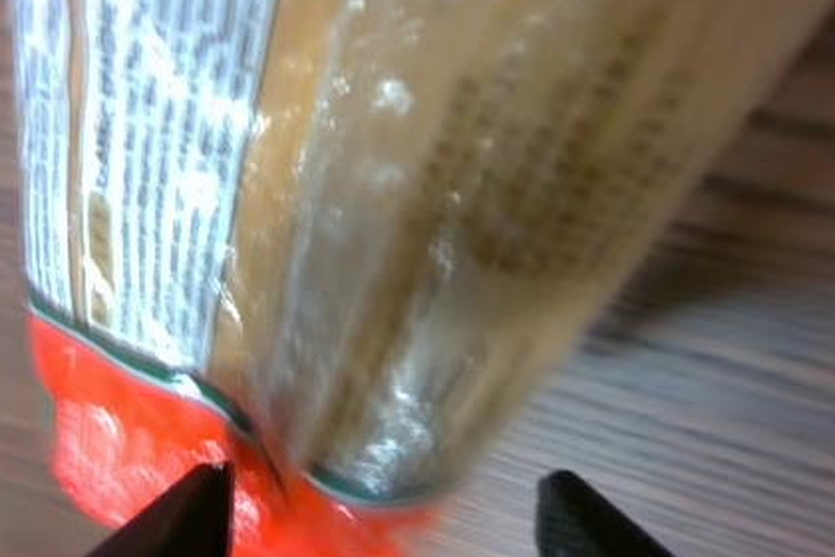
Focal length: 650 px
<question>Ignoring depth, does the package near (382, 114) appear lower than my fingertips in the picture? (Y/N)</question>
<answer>N</answer>
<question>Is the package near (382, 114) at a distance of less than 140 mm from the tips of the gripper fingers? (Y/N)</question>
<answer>Y</answer>
